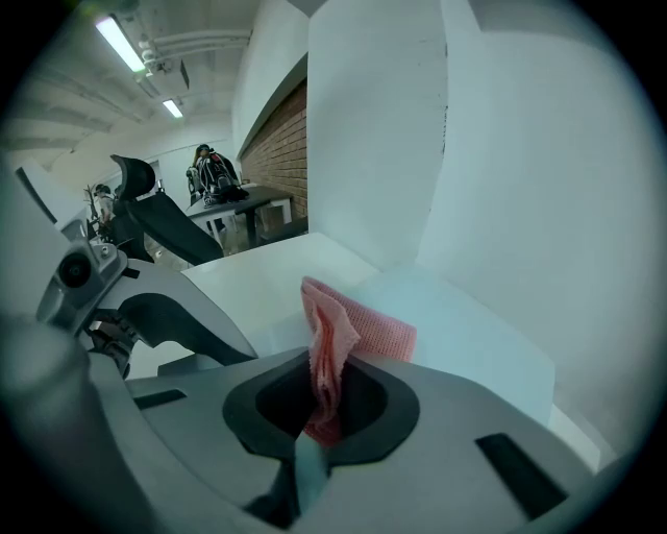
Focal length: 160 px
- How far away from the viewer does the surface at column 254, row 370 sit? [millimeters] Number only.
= 67
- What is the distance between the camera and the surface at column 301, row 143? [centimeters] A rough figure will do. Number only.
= 77
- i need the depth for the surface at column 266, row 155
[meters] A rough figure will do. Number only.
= 1.41
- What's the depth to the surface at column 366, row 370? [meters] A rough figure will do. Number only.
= 0.07
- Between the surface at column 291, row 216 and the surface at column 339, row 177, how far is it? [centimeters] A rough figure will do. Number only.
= 98
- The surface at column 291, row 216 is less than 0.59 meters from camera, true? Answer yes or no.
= no
